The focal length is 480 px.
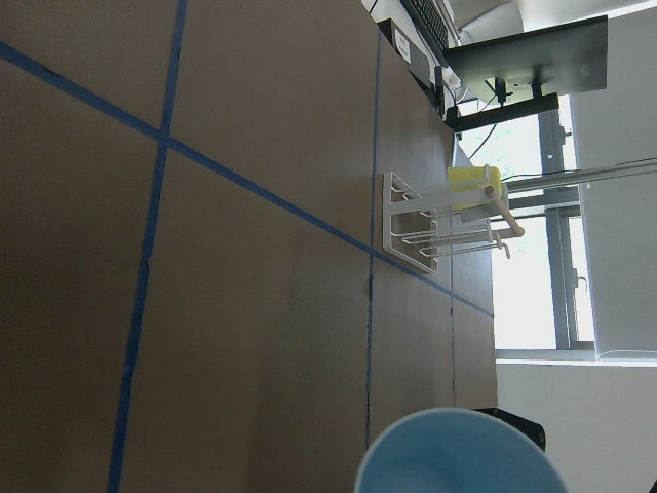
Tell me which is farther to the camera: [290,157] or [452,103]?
[452,103]

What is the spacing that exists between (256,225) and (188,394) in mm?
180

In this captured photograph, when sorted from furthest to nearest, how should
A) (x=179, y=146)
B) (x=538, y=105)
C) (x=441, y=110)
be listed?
(x=441, y=110), (x=538, y=105), (x=179, y=146)

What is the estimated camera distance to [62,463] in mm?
304

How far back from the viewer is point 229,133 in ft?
1.543

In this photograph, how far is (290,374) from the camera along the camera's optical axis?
520 millimetres

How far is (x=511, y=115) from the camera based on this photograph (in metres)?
1.217

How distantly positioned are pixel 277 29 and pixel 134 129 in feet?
0.861

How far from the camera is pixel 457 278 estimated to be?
43.26 inches

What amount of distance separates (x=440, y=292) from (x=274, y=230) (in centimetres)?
56.3

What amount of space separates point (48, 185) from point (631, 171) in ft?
4.490

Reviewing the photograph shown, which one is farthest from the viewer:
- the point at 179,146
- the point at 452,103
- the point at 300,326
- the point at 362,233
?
the point at 452,103

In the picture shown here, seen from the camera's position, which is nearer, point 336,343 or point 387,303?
point 336,343

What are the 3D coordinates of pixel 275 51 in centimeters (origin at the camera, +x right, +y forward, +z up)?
(-6.2, 55.1, 22.8)

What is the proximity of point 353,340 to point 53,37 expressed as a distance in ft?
1.563

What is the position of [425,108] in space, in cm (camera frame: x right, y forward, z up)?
(20.4, 100.9, 29.8)

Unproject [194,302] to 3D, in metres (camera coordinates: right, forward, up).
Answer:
(-0.116, 0.412, -0.046)

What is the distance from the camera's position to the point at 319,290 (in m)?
0.589

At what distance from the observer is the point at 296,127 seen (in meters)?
0.576

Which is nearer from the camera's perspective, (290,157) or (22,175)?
(22,175)

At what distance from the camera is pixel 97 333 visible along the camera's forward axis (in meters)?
0.333

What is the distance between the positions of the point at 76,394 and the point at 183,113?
0.798 ft

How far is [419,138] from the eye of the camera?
96.0 centimetres
